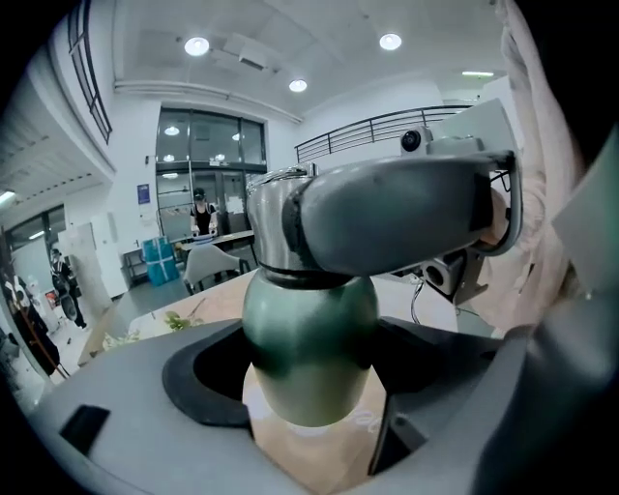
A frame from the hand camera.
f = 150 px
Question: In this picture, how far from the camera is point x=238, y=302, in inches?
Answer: That's 15.7 inches.

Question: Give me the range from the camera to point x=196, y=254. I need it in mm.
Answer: Close to 1051 millimetres.

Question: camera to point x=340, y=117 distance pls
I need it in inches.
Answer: 154.5 inches from the camera.

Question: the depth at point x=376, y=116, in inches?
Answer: 128.0 inches, roughly.

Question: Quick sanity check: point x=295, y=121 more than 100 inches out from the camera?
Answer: Yep.

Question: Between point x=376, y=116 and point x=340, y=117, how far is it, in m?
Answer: I get 1.258 metres.

